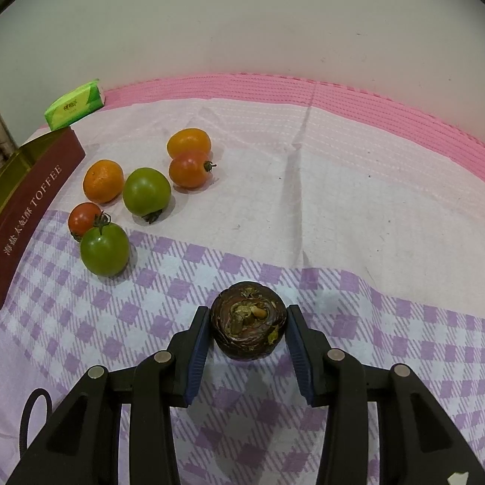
1. The dark fruit located at (247,317) — how wide is it in reality? [metres] Reply in plain English.
0.037 m
2. How far is the orange-red tomato located at (191,167) from me, looking through this camera? [metres] Reply in plain English.
About 0.163 m.
